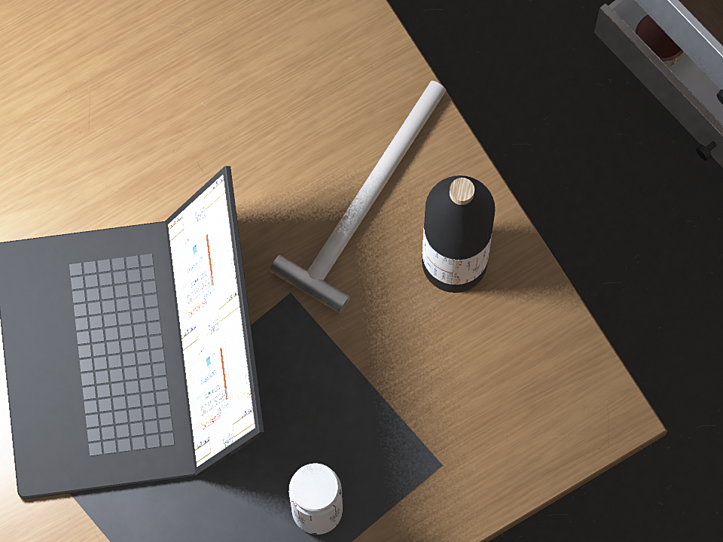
Prompt: Looking at this photo, what's the depth of the hammer at pixel (358, 209)? I need it in metres.
Response: 3.57 m

Prompt: Where along the depth axis is the jar at pixel (315, 498), counting from the camera? I need it in metres.
Response: 3.33 m

Prompt: depth from camera for the bottle at pixel (457, 233)
I need it in metres.
Response: 3.33 m

Prompt: Work out which of the surface at (565, 248) and the surface at (112, 349) is closer to the camera.
Response: The surface at (112, 349)

Prompt: Give me the range from the camera to the laptop at pixel (129, 350). I need it in metres.
Response: 3.52 m

